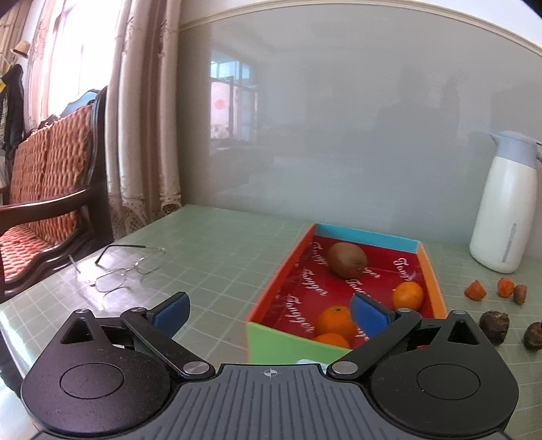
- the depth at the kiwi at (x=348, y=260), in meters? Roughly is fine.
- 0.32 m
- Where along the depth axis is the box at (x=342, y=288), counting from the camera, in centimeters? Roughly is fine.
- 31 cm
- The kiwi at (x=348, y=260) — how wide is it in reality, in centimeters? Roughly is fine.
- 6 cm
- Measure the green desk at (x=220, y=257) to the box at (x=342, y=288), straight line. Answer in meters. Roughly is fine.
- 0.18 m
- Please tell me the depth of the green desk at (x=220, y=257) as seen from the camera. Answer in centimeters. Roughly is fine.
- 38 cm
